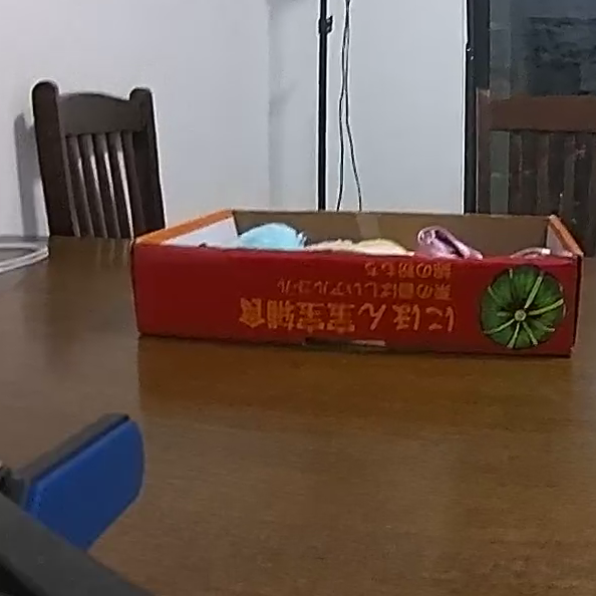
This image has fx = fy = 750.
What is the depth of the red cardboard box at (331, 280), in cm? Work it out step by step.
Real span: about 31.7 cm
Edges: (133, 275), (579, 287)
Apparent span = sqrt((579 - 133)^2 + (287 - 275)^2) = 446 px
Depth = focal length * real span / apparent span = 750 * 31.7 / 446 = 53.3 cm
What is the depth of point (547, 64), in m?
2.199
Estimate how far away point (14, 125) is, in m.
1.046
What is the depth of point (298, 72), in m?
2.185
